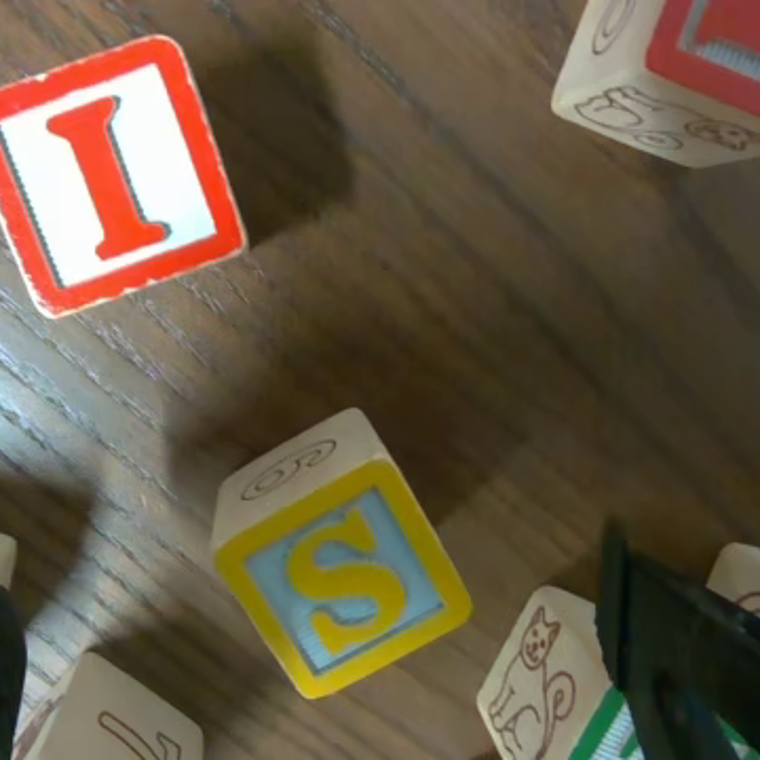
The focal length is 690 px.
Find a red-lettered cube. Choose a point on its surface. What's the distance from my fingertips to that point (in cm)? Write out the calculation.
Where the fingertips would meet: at (289, 628), depth ~ 9.5 cm
Red-lettered cube: at (93, 146), depth ~ 8.8 cm
Ahead = object depth - fingertip depth = 8.8 - 9.5 = -0.7 cm
Right of the fingertips ~ -2.5 cm
Down from the fingertips ~ -6.4 cm
Straight-line distance = sqrt(ahead**2 + right**2 + down**2) = sqrt((-0.7)**2 + (-2.5)**2 + (-6.4)**2) = 6.9 cm
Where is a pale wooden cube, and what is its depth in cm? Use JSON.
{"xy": [102, 718], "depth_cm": 12.0}
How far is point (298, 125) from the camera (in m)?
0.117
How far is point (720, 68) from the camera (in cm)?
9.0
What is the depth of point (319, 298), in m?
0.123
